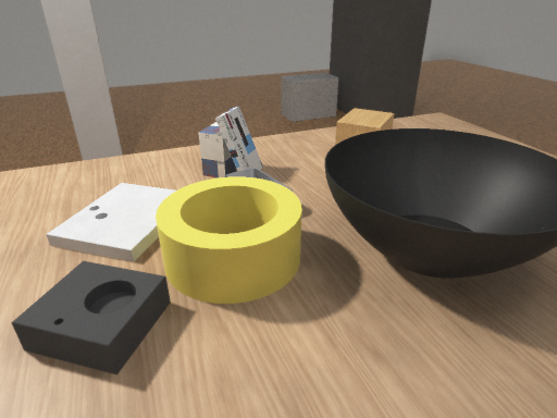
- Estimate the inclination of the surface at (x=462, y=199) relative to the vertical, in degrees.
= 44
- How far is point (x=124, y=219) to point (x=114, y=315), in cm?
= 14.1
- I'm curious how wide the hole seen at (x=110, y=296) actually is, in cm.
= 3.2
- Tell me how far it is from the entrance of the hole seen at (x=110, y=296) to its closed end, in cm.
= 1.0
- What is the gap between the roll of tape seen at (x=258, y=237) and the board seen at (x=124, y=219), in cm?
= 2.1
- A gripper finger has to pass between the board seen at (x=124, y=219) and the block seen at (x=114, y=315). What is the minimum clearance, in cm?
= 3.5
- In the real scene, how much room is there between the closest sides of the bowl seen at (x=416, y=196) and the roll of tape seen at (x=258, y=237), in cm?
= 2.5
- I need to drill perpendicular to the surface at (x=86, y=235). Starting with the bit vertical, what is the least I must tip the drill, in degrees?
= 2
